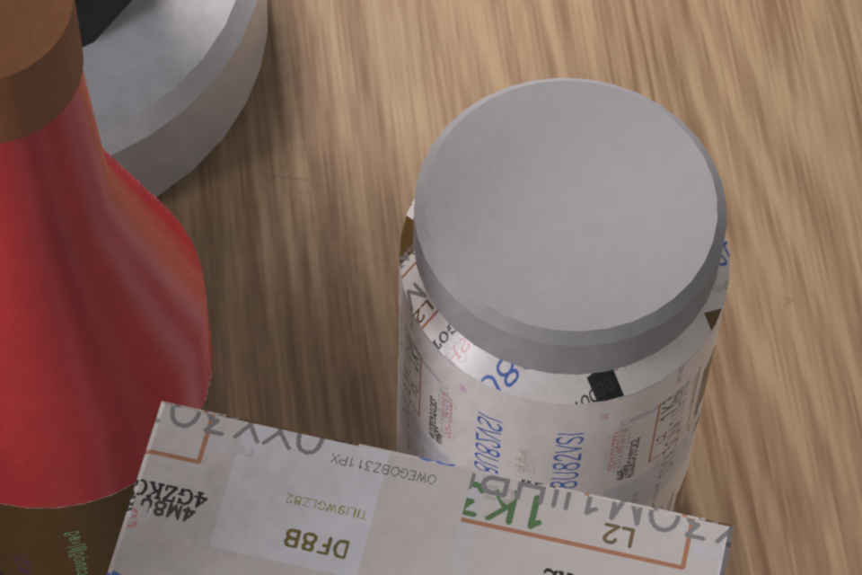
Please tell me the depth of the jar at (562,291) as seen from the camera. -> 19.9 in
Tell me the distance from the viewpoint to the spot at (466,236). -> 20.1 in
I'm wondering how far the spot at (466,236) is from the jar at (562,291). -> 0.8 in
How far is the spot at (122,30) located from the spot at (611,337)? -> 7.8 in
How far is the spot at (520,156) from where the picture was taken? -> 20.5 in
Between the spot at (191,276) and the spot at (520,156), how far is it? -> 2.7 in
